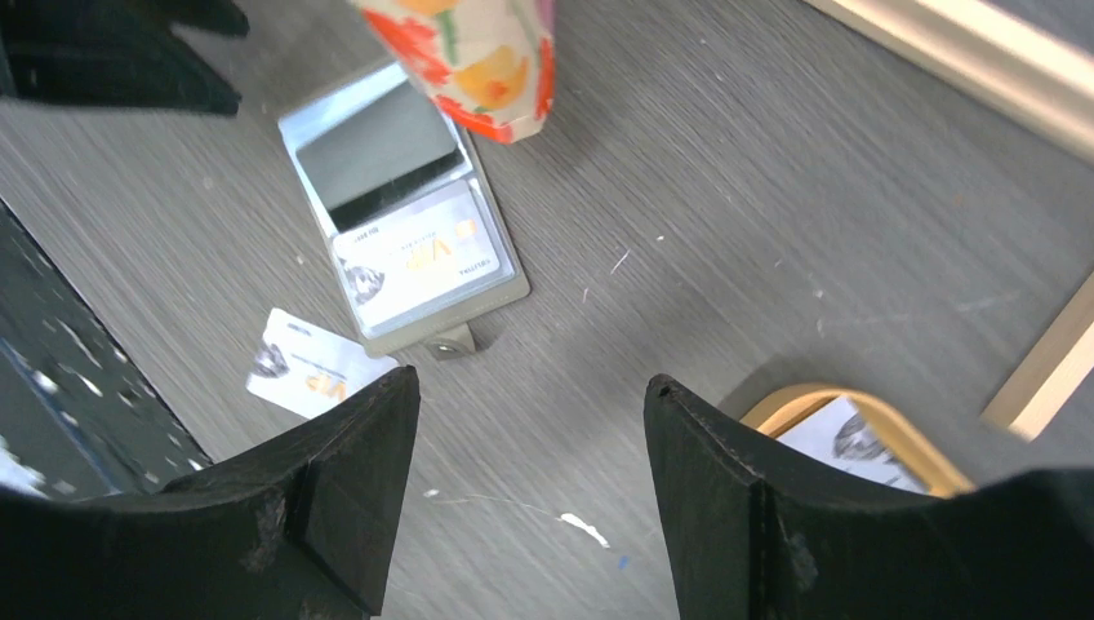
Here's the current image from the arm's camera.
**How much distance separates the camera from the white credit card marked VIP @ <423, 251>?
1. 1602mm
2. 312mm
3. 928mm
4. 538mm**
2

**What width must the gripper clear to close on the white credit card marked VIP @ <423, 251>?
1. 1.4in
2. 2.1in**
2

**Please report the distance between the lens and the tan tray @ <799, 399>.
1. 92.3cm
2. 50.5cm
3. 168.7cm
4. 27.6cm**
4

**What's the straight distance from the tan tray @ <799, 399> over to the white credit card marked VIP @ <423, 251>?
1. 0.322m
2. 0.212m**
2

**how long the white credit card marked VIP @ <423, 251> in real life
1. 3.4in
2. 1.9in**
1

